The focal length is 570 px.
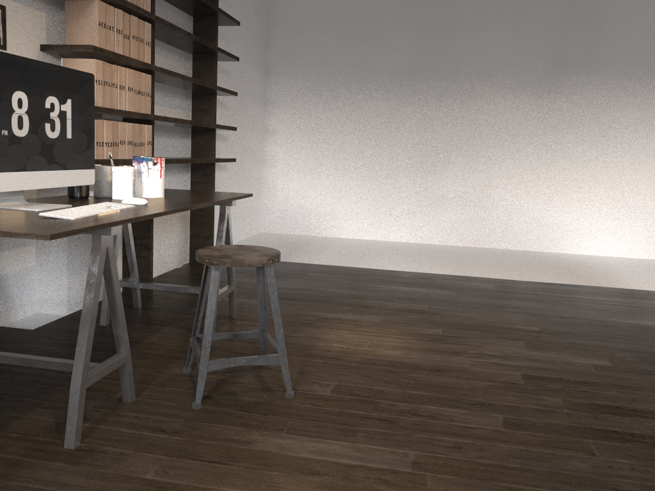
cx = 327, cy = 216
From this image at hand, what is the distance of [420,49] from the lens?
226 inches

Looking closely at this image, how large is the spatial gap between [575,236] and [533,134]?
110 centimetres

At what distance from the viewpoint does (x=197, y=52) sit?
13.6 ft

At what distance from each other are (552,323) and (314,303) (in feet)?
4.44

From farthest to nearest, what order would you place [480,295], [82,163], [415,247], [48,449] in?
[415,247] > [480,295] > [82,163] > [48,449]

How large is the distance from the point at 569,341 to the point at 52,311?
106 inches

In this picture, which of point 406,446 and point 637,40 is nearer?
point 406,446

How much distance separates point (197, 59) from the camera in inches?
167

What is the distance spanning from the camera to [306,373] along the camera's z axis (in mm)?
2312

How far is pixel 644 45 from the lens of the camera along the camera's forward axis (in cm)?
536

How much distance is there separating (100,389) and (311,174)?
4.20 meters

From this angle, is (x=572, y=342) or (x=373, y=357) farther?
(x=572, y=342)

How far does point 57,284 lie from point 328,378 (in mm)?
1593

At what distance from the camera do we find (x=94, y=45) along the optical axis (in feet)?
8.74

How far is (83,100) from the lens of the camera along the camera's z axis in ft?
7.30

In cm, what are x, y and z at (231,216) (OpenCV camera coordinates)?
(-90, 0, 532)

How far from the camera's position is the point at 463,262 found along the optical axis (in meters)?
4.95

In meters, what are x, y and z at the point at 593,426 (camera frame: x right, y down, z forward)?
(0.92, 0.73, 1.96)

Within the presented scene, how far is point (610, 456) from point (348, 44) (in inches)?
192

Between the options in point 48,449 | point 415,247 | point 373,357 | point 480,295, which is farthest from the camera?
point 415,247

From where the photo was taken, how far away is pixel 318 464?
1647 millimetres

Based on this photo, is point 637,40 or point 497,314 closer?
point 497,314

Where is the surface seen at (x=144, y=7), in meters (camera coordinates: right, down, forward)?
(-0.98, -1.12, 3.05)
